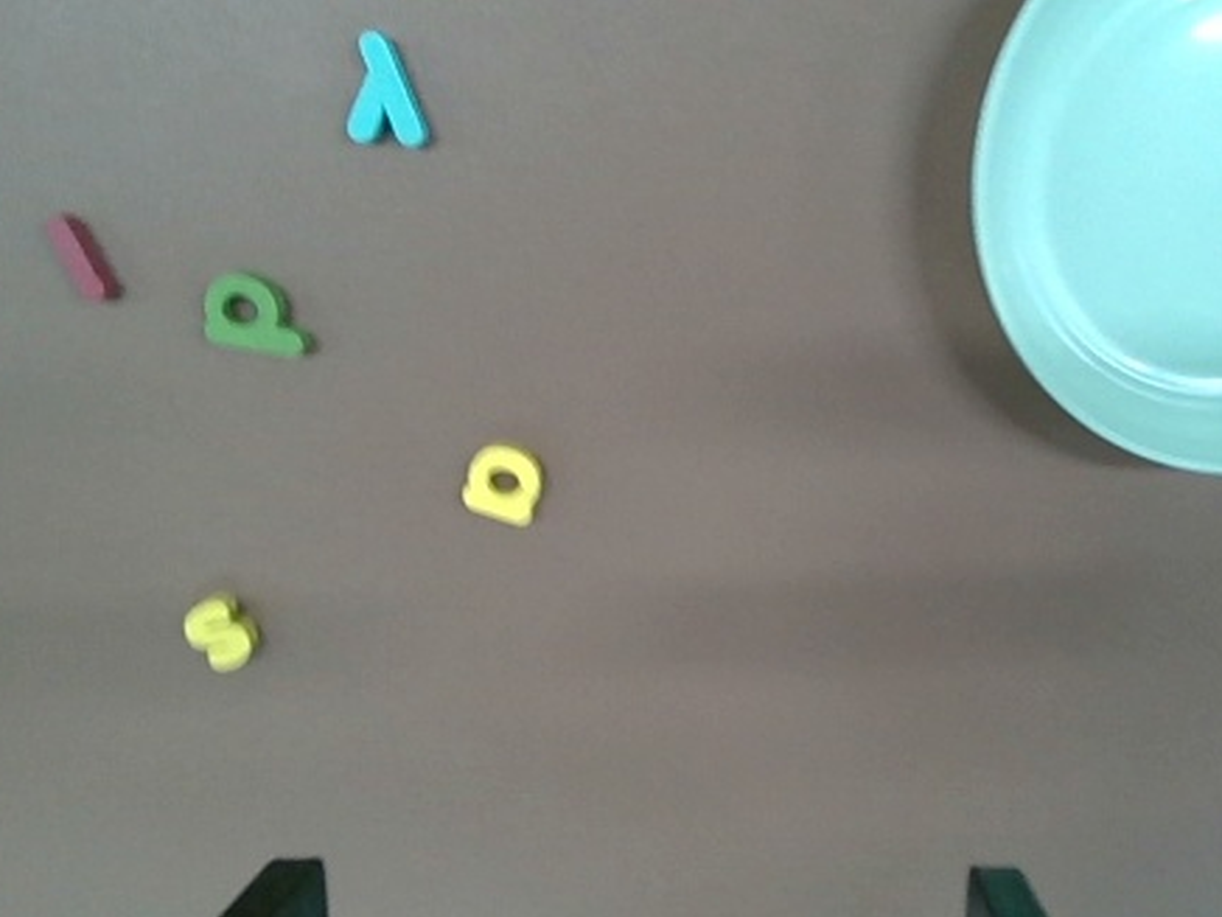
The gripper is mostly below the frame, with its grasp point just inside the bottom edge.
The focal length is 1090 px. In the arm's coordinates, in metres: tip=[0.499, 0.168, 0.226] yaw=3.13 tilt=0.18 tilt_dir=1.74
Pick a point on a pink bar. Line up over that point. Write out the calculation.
Pink bar: at (68, 236)
Spot straight below the gripper: (669, 474)
Offset right in the picture: about -0.192 m
Offset up in the picture: about 0.087 m
Picture right, in the arm's axes = (cos(yaw), sin(yaw)) = (cos(3.13), sin(3.13)) = (-1.000, 0.012)
Picture up, in the arm's axes = (-sin(yaw), cos(yaw)) = (-0.012, -1.000)
Move = offset right * picture right + offset up * picture up = -0.192 * (-1.000, 0.012) + 0.087 * (-0.012, -1.000) = (0.191, -0.089) m
Goal = tip + move = (0.499, 0.168) + (0.191, -0.089) = (0.690, 0.079) m
Distance to move = sqrt(0.191^2 + (-0.089)^2) = 0.211 m
Lined up already (within 0.02 m)? 0.211 >= 0.02, so no
